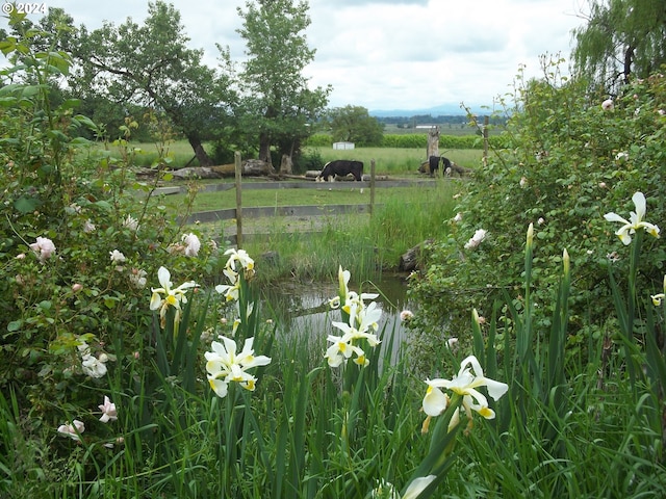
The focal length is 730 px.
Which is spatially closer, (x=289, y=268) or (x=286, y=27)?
(x=289, y=268)

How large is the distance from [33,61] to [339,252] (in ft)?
18.0

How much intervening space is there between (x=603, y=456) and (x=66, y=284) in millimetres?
1976

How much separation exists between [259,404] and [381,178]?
1722 cm

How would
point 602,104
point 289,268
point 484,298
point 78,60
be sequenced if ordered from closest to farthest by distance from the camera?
1. point 484,298
2. point 602,104
3. point 289,268
4. point 78,60

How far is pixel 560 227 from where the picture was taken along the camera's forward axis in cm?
399

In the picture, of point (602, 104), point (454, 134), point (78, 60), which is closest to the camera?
point (602, 104)

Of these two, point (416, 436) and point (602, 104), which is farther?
point (602, 104)

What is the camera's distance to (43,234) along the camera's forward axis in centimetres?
282

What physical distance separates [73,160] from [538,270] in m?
2.19

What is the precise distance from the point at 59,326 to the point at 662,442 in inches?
73.5

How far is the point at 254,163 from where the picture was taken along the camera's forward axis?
2089cm

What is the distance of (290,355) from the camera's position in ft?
8.17

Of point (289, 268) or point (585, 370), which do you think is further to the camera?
point (289, 268)

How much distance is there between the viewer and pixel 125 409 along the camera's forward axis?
7.97 ft

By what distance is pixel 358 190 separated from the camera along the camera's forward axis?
56.6ft

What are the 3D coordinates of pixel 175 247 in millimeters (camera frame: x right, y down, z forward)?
(-629, -6, 2908)

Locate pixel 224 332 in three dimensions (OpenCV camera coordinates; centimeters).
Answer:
(-49, 38, 331)

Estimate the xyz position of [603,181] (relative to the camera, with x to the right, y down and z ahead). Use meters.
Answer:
(1.44, -0.36, 3.89)

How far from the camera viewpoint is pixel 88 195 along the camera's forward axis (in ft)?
9.65

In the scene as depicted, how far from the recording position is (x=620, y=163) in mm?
3660

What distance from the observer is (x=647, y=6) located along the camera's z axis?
1241cm

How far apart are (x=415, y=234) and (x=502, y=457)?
7.11 metres
